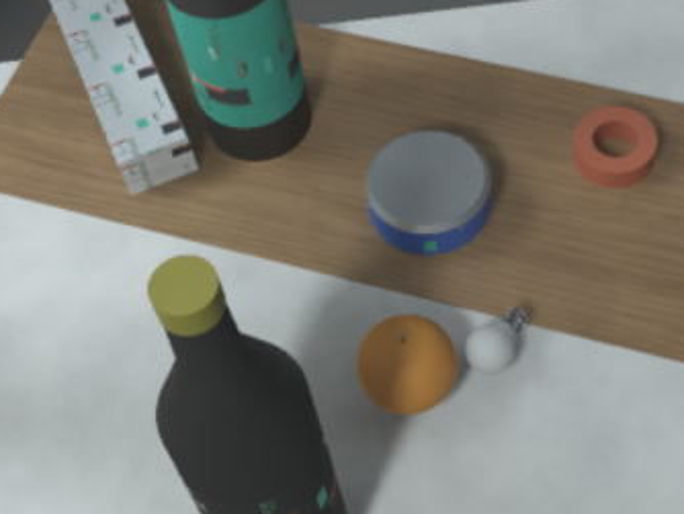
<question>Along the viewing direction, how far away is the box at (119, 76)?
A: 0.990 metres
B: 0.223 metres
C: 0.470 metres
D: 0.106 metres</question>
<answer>A</answer>
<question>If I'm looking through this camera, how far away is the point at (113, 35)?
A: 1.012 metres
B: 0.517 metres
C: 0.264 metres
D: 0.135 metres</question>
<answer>A</answer>
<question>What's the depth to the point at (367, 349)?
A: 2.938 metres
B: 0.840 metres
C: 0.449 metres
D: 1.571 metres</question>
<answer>B</answer>
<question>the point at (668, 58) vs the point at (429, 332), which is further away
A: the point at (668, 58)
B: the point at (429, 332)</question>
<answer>A</answer>
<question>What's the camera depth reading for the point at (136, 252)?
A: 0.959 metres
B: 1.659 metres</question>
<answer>A</answer>
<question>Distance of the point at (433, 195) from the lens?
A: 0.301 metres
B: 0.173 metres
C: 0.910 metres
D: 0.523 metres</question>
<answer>C</answer>
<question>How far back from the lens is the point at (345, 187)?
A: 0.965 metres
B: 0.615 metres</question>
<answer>A</answer>
